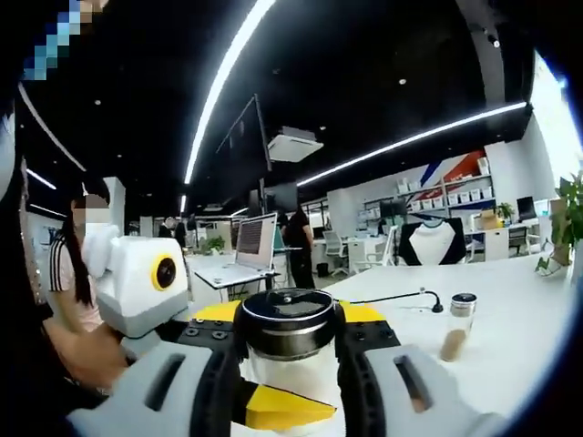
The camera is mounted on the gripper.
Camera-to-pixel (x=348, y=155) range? 427 cm.
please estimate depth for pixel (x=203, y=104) It's 188 cm away.
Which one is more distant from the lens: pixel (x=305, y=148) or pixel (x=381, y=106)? Looks like pixel (x=305, y=148).
